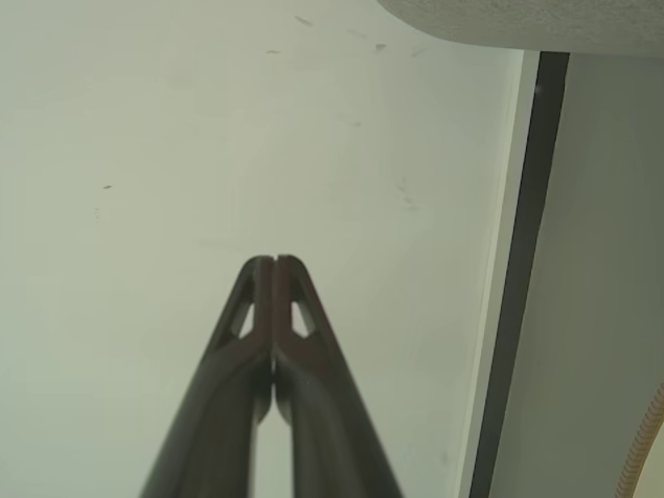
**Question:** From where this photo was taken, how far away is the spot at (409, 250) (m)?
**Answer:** 0.737

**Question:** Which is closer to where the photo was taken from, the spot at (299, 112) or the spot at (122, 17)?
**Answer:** spot at (122, 17)

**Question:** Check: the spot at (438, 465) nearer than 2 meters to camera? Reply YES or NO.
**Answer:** YES.

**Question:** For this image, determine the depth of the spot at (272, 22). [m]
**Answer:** 0.578

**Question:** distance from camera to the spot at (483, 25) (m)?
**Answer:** 0.337

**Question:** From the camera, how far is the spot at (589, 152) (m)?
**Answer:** 0.656

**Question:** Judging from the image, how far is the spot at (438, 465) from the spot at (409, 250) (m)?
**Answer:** 0.446

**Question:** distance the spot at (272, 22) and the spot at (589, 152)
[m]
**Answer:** 0.422

